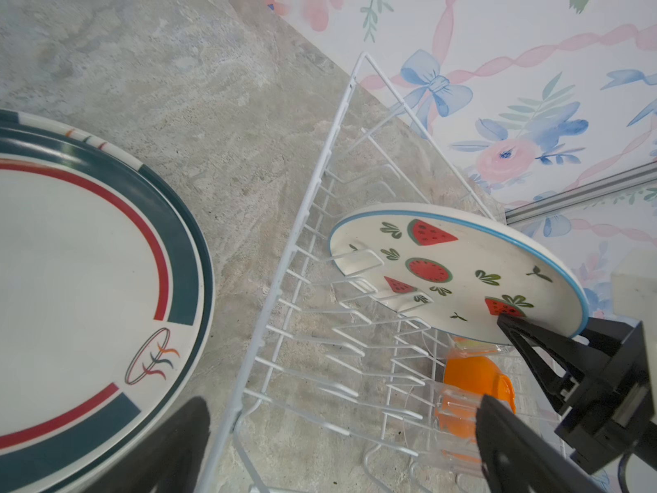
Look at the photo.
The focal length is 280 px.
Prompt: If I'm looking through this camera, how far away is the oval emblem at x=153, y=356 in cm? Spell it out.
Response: Eighteen centimetres

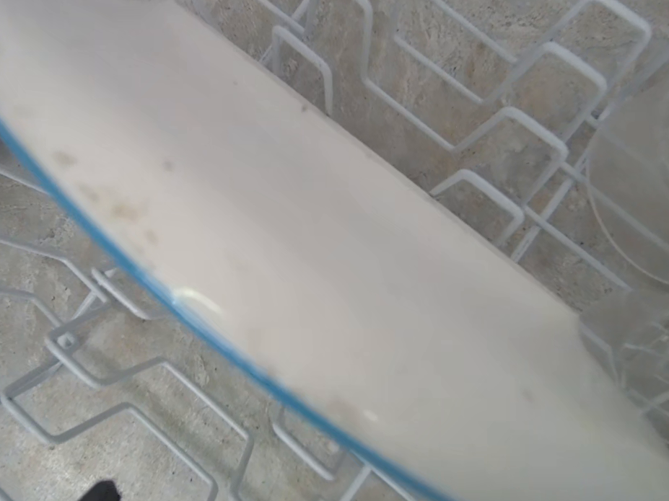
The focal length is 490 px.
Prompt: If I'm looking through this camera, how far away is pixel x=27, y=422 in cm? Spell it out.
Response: Twenty-four centimetres

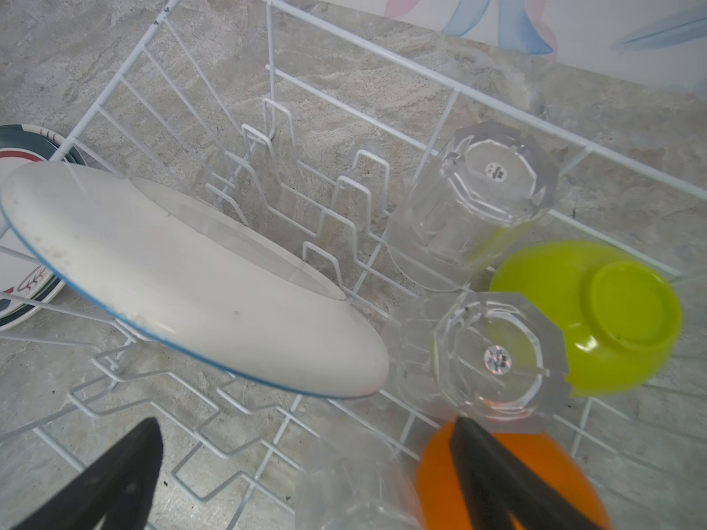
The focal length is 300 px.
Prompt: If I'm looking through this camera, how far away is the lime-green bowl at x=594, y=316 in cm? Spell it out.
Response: Twenty-one centimetres

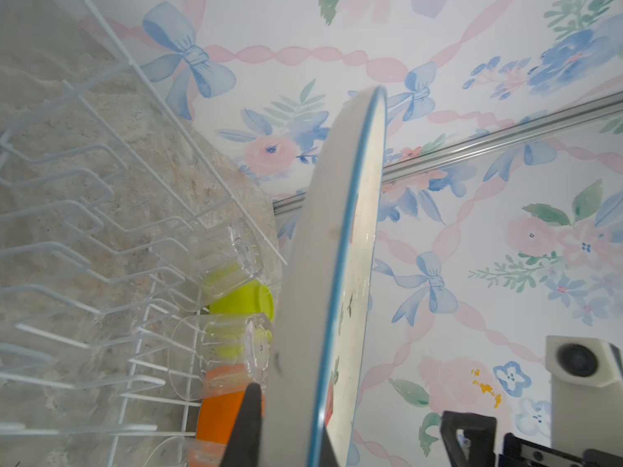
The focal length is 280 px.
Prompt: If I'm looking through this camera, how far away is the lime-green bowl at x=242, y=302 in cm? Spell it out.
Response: Thirty-five centimetres

